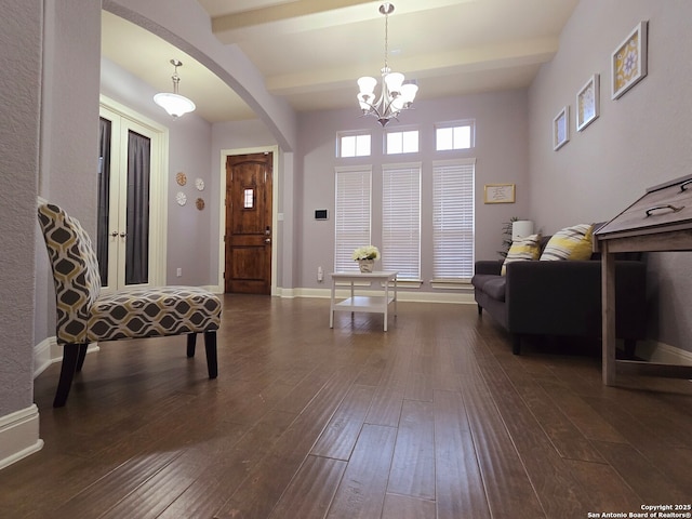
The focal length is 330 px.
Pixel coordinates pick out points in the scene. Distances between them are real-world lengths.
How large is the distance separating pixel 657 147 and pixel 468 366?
68.3 inches

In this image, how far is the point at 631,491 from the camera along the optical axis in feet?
2.83

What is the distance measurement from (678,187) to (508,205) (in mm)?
3448

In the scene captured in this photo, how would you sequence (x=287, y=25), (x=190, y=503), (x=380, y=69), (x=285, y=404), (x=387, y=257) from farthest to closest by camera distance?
(x=387, y=257) → (x=380, y=69) → (x=287, y=25) → (x=285, y=404) → (x=190, y=503)

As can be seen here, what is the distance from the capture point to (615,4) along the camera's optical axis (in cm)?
244

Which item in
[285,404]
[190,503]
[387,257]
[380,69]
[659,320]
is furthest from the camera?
[387,257]

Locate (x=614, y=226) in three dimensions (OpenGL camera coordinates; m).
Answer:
(1.30, 0.16, -1.59)

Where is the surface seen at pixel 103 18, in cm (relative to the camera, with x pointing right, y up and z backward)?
(-248, 246, -334)

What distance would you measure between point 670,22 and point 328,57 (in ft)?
10.7

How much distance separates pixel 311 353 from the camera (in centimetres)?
221

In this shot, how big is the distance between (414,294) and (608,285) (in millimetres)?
3381

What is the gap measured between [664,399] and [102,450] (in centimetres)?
225

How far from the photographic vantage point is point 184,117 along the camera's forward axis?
5.36 m

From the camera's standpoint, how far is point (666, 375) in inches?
61.3

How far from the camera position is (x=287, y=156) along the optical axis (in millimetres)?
5441

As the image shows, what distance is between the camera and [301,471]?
3.10 ft

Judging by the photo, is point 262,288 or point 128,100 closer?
point 128,100

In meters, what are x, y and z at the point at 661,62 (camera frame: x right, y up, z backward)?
(1.85, 1.16, -1.92)

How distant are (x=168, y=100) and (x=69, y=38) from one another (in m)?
2.01

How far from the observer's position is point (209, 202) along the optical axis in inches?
234

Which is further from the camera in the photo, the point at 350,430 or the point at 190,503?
the point at 350,430

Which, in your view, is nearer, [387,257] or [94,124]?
[94,124]

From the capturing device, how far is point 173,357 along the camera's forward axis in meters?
2.10
